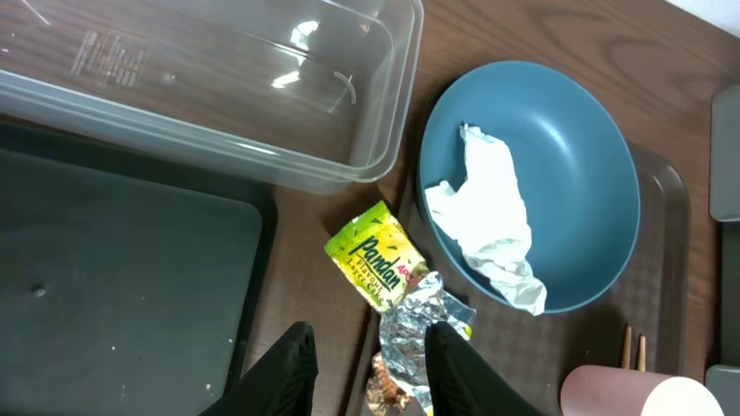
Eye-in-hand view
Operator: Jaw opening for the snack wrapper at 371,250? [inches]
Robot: 2.1 inches.
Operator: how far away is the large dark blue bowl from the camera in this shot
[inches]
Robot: 13.3 inches.
